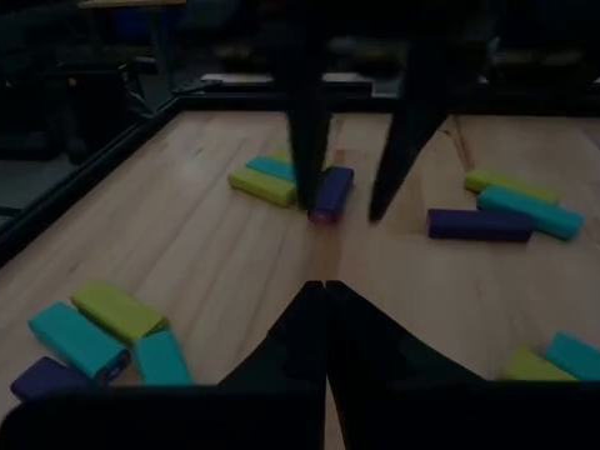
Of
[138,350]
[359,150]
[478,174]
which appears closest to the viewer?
[138,350]

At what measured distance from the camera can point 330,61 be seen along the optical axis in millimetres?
194

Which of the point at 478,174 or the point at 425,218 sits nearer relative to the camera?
the point at 425,218

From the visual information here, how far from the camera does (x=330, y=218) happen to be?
349mm

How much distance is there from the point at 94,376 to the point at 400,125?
0.694 ft

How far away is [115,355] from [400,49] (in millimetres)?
224

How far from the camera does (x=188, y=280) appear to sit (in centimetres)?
30.4

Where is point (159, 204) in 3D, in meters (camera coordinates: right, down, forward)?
(-0.138, -0.020, 0.394)

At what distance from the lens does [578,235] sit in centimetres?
32.4

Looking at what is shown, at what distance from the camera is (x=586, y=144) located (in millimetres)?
448

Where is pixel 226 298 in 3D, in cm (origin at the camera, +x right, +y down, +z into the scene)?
(-5.2, 5.2, 28.7)

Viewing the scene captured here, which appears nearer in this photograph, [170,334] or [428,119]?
[428,119]

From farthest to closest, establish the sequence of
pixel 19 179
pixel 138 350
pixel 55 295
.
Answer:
pixel 19 179
pixel 55 295
pixel 138 350

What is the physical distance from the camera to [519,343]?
24.5 centimetres

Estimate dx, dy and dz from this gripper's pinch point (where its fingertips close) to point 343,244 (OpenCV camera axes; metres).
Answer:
(0.028, -0.004, 0.220)

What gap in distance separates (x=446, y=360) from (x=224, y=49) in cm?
18.6

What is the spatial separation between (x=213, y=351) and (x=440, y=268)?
0.566 ft

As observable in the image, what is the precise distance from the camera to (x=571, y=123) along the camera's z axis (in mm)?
495

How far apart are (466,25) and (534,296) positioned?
19.0 centimetres

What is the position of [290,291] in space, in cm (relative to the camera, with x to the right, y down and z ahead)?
(-0.7, 4.8, 28.9)

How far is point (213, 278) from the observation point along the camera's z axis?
30.5 centimetres

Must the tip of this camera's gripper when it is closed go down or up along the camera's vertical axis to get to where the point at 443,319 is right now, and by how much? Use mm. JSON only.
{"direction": "down", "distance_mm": 41}

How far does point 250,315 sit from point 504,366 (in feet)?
0.515

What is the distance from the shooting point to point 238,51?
199 mm

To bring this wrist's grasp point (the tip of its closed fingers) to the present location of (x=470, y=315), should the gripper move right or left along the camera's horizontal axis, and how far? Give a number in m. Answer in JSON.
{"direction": "right", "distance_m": 0.103}

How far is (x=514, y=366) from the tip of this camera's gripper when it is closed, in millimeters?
162

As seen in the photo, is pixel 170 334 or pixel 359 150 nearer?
pixel 170 334
